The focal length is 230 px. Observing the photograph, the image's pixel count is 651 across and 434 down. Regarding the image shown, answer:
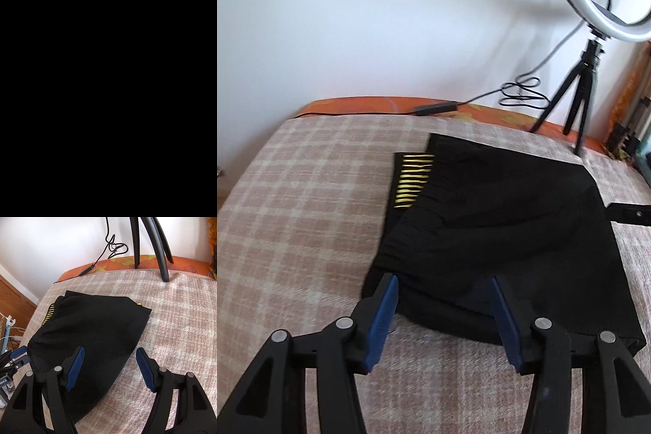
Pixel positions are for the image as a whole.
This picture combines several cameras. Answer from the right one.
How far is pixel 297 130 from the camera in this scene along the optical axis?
0.300 meters

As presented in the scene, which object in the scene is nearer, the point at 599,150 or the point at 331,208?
the point at 331,208

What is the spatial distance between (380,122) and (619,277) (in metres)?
0.371

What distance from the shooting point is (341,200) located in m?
0.218

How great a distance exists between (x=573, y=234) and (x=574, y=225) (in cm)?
1.2

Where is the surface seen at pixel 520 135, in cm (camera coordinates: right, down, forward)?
(14.0, -13.3, 33.4)

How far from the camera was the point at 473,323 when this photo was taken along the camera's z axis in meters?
0.145

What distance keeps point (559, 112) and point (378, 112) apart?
362 millimetres

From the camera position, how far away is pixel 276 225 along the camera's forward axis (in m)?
0.192

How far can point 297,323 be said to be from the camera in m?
0.140

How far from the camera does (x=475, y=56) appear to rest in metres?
0.330

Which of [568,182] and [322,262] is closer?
[322,262]

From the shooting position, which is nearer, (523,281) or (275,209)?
(523,281)

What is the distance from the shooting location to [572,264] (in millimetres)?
182

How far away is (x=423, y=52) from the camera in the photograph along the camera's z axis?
330 mm

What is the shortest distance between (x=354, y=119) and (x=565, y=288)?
35.5cm

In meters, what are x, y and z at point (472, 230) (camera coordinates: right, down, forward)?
(0.033, 0.012, 0.192)
